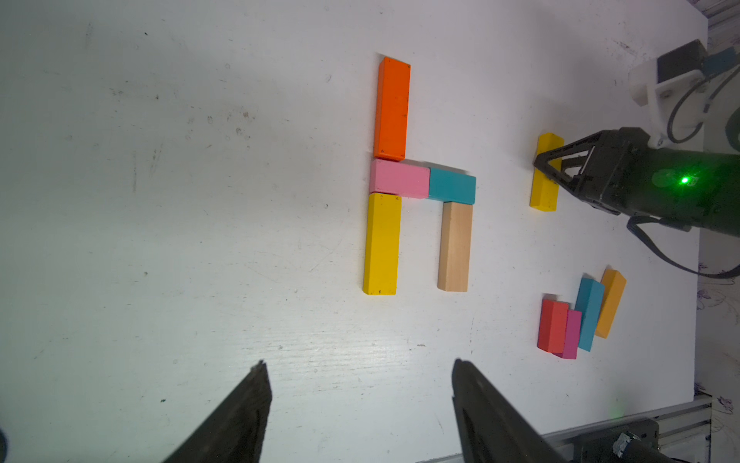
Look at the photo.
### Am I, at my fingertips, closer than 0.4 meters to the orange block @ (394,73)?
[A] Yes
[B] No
A

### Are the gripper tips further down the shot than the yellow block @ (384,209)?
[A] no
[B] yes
B

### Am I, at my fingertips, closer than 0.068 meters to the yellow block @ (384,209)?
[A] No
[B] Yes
A

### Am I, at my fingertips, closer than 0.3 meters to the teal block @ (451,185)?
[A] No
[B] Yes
B

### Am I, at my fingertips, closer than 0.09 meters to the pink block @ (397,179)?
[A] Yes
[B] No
B

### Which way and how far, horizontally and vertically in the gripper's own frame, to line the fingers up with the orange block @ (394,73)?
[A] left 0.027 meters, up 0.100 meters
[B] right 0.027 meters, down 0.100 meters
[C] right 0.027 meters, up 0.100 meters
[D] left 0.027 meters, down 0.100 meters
C

